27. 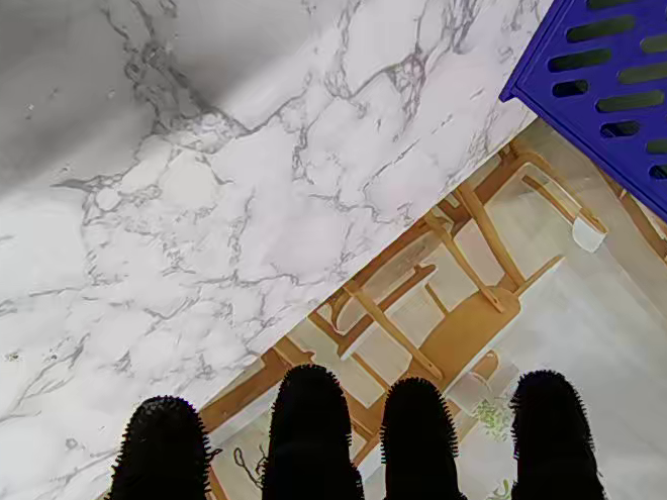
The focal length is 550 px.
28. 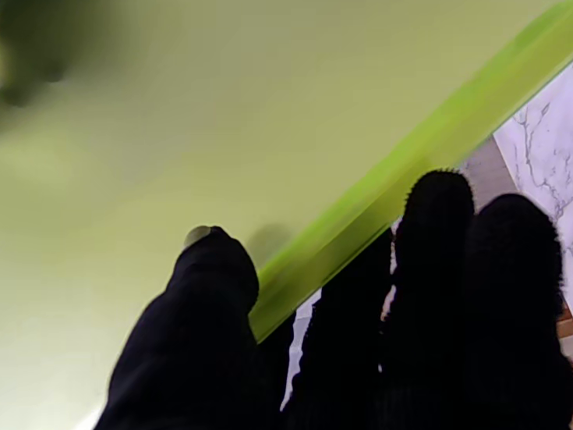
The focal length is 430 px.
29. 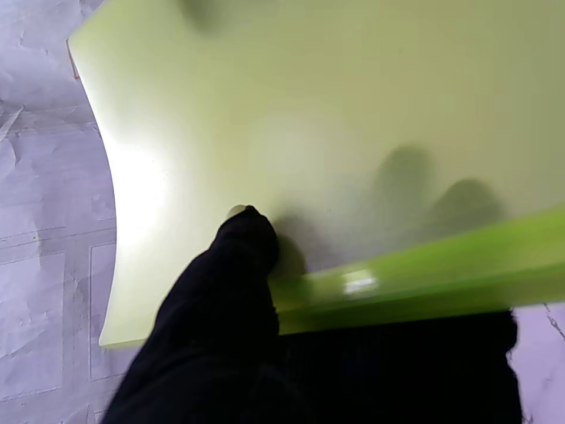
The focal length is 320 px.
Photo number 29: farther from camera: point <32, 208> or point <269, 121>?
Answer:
I'd go with point <32, 208>.
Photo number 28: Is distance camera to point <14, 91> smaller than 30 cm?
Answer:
Yes
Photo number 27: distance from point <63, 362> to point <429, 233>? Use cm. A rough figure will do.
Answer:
44 cm or so.
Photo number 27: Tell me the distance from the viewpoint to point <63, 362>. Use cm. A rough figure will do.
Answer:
26 cm, roughly.
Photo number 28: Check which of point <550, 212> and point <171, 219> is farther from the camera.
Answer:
The farther one is point <550, 212>.
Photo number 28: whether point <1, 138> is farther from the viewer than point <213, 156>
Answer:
Yes
